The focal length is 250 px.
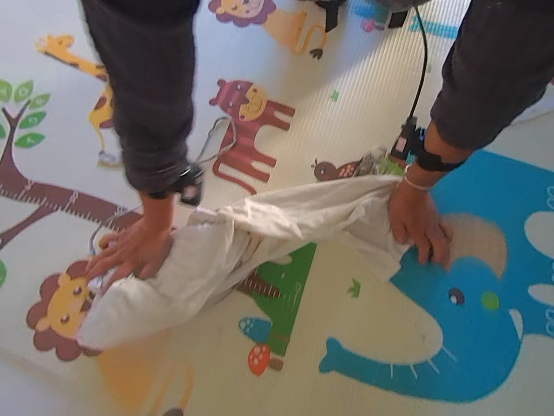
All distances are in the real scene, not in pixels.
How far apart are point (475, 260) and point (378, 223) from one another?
7.70 inches

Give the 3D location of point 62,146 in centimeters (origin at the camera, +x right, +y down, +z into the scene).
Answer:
(-49.0, -14.2, 58.1)

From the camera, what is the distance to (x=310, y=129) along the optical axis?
1.943 ft

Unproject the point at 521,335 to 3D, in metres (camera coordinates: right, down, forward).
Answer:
(0.433, 0.226, 0.452)

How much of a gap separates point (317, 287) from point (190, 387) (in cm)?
27.5

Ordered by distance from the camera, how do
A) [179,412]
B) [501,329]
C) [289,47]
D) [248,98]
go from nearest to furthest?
[179,412] < [501,329] < [248,98] < [289,47]

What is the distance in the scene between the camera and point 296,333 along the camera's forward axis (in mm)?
457

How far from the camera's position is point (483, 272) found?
1.608 ft

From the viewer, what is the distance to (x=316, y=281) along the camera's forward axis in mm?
490

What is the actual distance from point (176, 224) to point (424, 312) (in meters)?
0.491

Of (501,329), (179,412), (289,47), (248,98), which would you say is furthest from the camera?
(289,47)

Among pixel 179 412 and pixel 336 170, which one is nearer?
pixel 179 412

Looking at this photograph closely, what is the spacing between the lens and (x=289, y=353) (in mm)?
446

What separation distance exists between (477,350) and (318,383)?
0.283 metres

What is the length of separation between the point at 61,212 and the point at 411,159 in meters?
0.709

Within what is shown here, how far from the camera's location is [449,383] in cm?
42.7

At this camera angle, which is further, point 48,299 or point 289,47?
point 289,47

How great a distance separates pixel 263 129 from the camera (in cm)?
58.7

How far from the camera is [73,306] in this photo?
467 millimetres

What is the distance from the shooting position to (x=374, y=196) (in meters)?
0.513

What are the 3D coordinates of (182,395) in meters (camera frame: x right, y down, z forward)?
(-0.157, 0.310, 0.421)

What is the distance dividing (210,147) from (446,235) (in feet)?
1.716

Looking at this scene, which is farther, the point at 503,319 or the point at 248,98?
the point at 248,98
